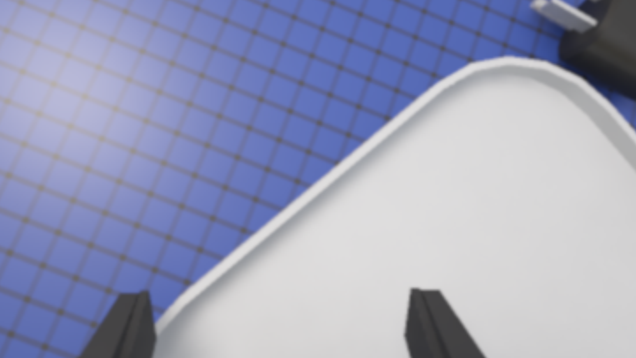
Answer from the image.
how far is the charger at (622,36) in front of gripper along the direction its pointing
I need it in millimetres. The charger at (622,36) is 61 millimetres ahead.
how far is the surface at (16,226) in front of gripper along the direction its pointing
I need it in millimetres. The surface at (16,226) is 30 millimetres ahead.
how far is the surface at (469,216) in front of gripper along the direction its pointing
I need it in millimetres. The surface at (469,216) is 42 millimetres ahead.
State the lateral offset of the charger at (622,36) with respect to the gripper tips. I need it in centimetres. Something like 10.5 centimetres to the right.
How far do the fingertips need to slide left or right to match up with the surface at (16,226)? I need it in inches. It comes to 3.1 inches to the left.
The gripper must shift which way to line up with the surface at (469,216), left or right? Right!
